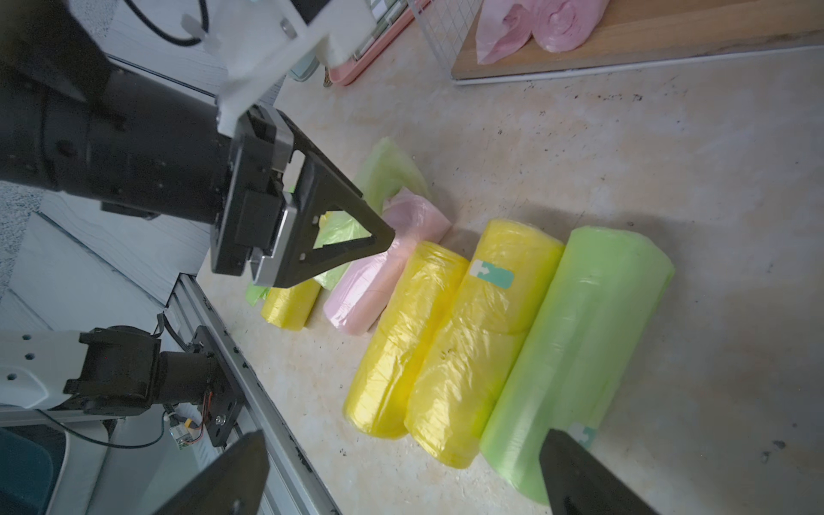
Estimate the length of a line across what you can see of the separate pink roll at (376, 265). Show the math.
Actual span ≈ 12.5 cm
Endpoints: (331, 322), (428, 201)
Span in the image = √((428 − 331)² + (322 − 201)²) = 155 px
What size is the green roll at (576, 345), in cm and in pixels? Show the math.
Actual span ≈ 12.4 cm
Endpoints: (510, 483), (632, 232)
Span in the image = √((632 − 510)² + (483 − 232)²) = 279 px
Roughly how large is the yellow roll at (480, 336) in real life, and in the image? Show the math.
Actual span ≈ 13.4 cm
Endpoints: (430, 453), (528, 226)
Span in the image = √((528 − 430)² + (453 − 226)²) = 247 px
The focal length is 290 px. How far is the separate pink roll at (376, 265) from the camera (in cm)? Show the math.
Distance = focal length × actual span / span in the image = 290 × 12.5 / 155 = 23.4 cm
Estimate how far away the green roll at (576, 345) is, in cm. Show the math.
Distance = focal length × actual span / span in the image = 290 × 12.4 / 279 = 12.9 cm
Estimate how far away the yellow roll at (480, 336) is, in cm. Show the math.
Distance = focal length × actual span / span in the image = 290 × 13.4 / 247 = 15.7 cm
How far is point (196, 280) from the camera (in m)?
0.595
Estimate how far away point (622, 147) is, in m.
0.187
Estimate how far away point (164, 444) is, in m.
0.440
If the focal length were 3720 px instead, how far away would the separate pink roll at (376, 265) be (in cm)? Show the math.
Distance = focal length × actual span / span in the image = 3720 × 12.5 / 155 = 300.0 cm
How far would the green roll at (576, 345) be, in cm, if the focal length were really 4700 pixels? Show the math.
Distance = focal length × actual span / span in the image = 4700 × 12.4 / 279 = 208.9 cm
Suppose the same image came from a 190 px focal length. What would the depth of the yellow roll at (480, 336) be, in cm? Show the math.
Distance = focal length × actual span / span in the image = 190 × 13.4 / 247 = 10.3 cm
